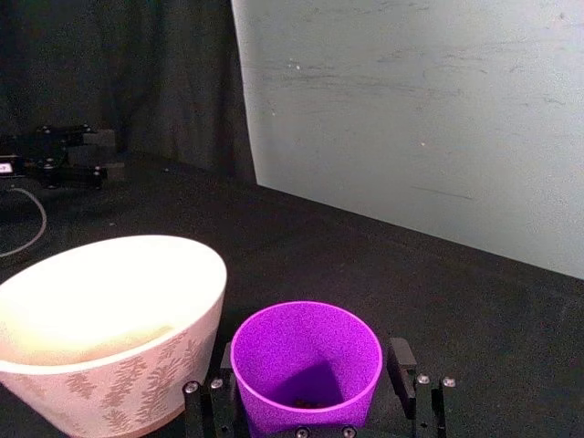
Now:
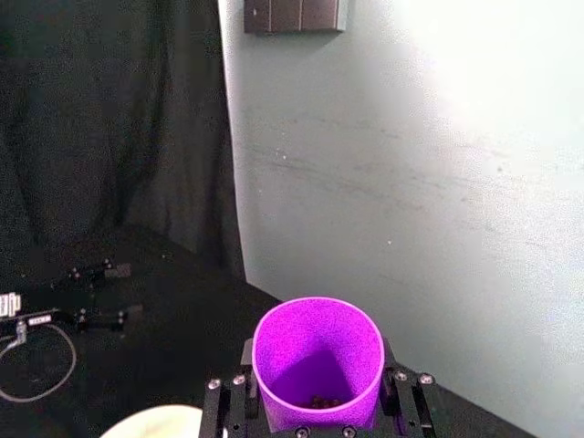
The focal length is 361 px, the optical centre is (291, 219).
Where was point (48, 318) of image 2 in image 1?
[8, 167]
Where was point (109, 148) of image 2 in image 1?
[106, 62]
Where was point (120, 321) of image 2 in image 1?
[97, 173]
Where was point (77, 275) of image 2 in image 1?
[47, 131]
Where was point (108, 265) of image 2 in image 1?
[87, 128]
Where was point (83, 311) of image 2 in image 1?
[50, 160]
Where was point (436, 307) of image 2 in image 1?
[481, 213]
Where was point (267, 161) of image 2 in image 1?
[280, 76]
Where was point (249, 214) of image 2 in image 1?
[263, 144]
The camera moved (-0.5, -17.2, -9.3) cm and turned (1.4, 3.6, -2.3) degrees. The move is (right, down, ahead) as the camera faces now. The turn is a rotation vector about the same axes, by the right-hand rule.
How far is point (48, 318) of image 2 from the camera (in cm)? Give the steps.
Same point in image 1: (8, 167)
Lens distortion: small
With the camera's turn undone = (8, 167) rotated by (-1.4, -3.6, 2.3) degrees = (-27, 161)
Disparity in y = 161 − 318 = -157 px
Pixels from centre = 161 − 219 = -58 px
Depth = (focal length × move down − pixels from centre × move ahead) / disparity = (361 × (-17.2) − (-58) × (-9.3)) / (-157) = (-6209.2 − 539.4) / (-157) = -6748.6 / (-157) = 43.0 cm
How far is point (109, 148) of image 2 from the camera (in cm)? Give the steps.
Same point in image 1: (106, 62)
Lens distortion: small
With the camera's turn undone = (106, 62) rotated by (-1.4, -3.6, 2.3) degrees = (85, 59)
Disparity in y = 59 − 148 = -89 px
Pixels from centre = 59 − 219 = -160 px
Depth = (focal length × move down − pixels from centre × move ahead) / disparity = (361 × (-17.2) − (-160) × (-9.3)) / (-89) = (-6209.2 − 1488) / (-89) = -7697.2 / (-89) = 86.5 cm
